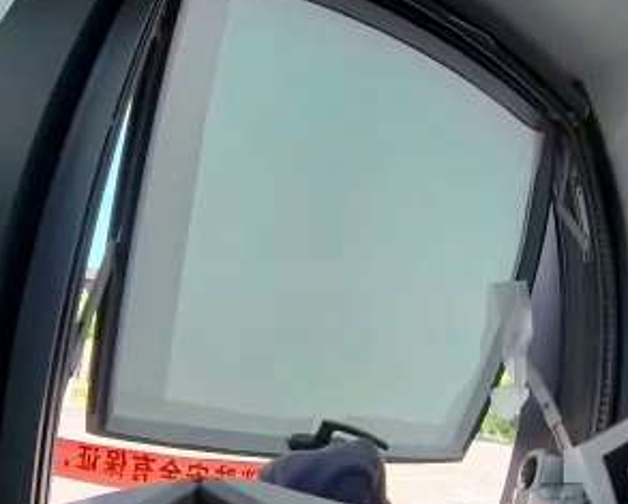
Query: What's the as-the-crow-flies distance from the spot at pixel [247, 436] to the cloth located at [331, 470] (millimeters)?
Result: 419 mm
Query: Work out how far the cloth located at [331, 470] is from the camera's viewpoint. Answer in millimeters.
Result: 145 mm
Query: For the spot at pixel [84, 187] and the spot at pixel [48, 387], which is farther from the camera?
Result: the spot at pixel [84, 187]
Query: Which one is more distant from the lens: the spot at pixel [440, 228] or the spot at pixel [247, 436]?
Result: the spot at pixel [440, 228]
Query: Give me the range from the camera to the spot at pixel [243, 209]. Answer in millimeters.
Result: 479 mm
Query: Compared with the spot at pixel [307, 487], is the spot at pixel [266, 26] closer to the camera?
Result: nope
